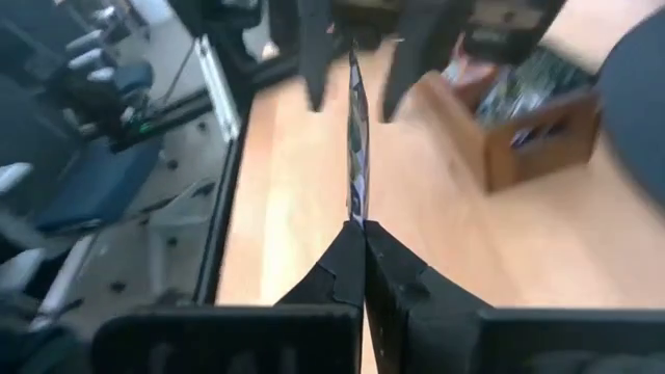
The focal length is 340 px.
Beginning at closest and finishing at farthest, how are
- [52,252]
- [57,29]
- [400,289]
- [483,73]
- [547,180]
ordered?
[400,289] < [547,180] < [483,73] < [52,252] < [57,29]

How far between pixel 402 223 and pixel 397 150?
0.292 feet

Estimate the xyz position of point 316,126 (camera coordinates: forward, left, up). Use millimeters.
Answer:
(420, 20, 76)

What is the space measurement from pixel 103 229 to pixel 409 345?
144.7 centimetres

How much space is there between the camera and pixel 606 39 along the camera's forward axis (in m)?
0.322

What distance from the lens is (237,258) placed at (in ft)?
1.062

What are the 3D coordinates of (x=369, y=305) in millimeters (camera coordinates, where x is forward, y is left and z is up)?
(90, -10, -32)

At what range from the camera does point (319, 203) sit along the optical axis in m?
0.329

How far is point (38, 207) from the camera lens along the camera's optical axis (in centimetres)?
130.4

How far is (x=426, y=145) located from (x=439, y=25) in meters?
0.176

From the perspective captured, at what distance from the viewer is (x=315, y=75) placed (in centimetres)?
12.3

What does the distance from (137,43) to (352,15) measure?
5545mm

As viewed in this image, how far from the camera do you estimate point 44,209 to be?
4.290ft

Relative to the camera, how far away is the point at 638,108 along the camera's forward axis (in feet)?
0.843

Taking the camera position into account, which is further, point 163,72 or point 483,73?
point 163,72

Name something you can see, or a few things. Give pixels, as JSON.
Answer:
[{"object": "light label", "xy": [354, 145]}]

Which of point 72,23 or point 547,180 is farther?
point 72,23

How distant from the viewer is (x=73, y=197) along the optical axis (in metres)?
1.270
